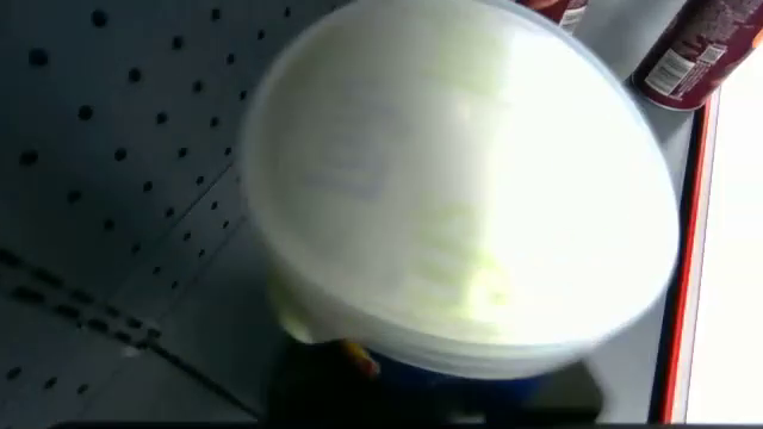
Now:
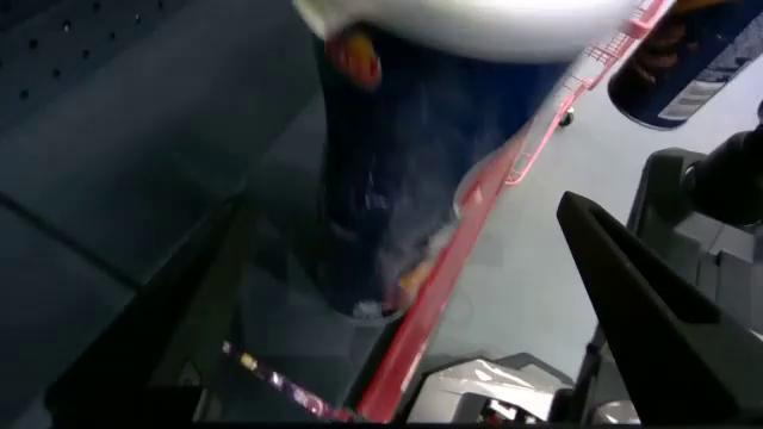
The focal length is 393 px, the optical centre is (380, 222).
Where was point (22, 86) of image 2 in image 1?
[200, 249]
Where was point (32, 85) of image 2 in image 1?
[208, 245]
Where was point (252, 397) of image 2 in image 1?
out of view
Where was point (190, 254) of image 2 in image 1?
on the gripper
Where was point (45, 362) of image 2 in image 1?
out of view
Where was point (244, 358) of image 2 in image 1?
out of view
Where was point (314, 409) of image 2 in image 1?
out of view
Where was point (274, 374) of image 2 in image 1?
out of view
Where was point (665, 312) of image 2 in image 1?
on the gripper
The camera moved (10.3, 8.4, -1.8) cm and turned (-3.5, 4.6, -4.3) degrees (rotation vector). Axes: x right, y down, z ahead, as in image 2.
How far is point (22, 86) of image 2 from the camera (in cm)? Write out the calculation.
Same point in image 1: (200, 249)
Lens distortion: small
With the camera's turn undone = (200, 249) rotated by (3.5, -4.6, 4.3) degrees = (160, 210)
Disparity in x = 160 − 22 = 138 px
Pixels from centre = 160 − 380 = -220 px
Depth = (focal length × move right − pixels from centre × move ahead) ÷ disparity = (393 × 10.3 − (-220) × (-1.8)) ÷ 138 = (4047.9 − 396) ÷ 138 = 3651.9 ÷ 138 = 26.5 cm
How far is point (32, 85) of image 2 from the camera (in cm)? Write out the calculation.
Same point in image 1: (208, 245)
Lens distortion: small
With the camera's turn undone = (208, 245) rotated by (3.5, -4.6, 4.3) degrees = (169, 207)
Disparity in x = 169 − 32 = 137 px
Pixels from centre = 169 − 380 = -211 px
Depth = (focal length × move right − pixels from centre × move ahead) ÷ disparity = (393 × 10.3 − (-211) × (-1.8)) ÷ 137 = (4047.9 − 379.8) ÷ 137 = 3668.1 ÷ 137 = 26.8 cm
